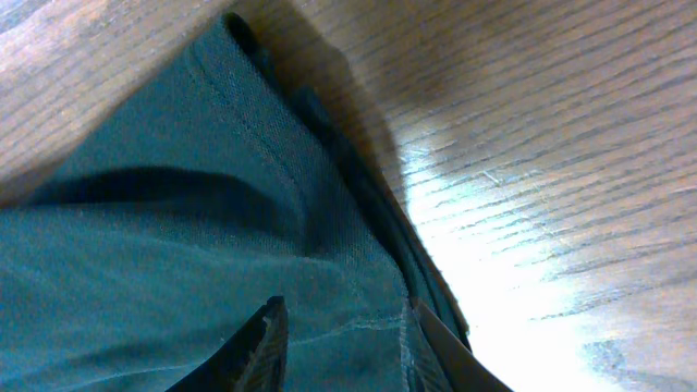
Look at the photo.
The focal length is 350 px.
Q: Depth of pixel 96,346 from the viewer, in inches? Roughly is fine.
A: Around 8 inches.
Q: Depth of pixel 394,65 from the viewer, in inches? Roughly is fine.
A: Around 5 inches.
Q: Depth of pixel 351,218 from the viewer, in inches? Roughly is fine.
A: Around 5 inches.
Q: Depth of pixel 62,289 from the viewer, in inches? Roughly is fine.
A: Around 7 inches.
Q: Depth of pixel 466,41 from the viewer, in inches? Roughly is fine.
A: Around 4 inches.
